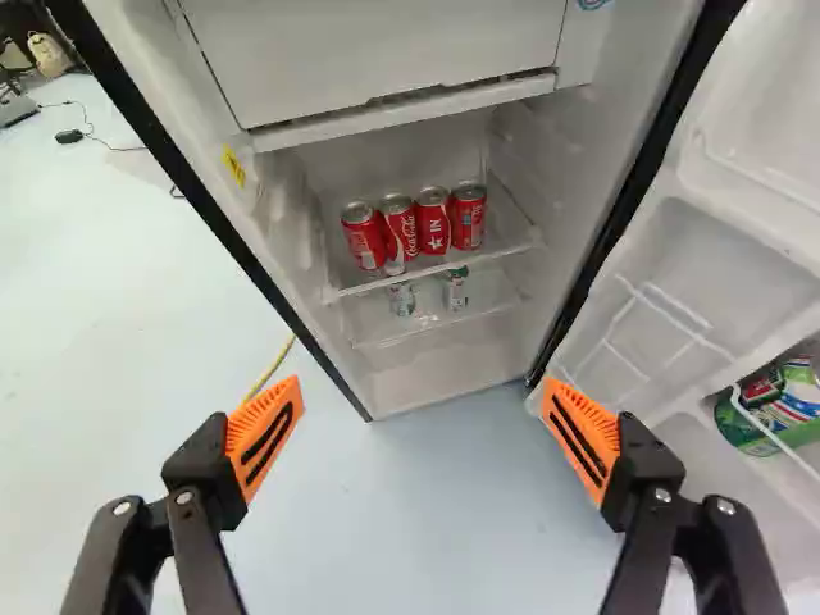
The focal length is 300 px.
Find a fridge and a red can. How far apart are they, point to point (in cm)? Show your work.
Fridge: at (638, 140), depth ≈ 31.8 cm
Red can: at (363, 223), depth ≈ 45.2 cm
Gap across the image ≈ 32.2 cm
Depth gap = 45.2 − 31.8 = 13.4 cm
Distance = √(gap across the image² + depth gap²) = √(32.2² + 13.4²) = 34.9 cm
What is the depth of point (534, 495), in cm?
66.7
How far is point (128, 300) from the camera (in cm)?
108.8
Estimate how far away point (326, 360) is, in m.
0.507
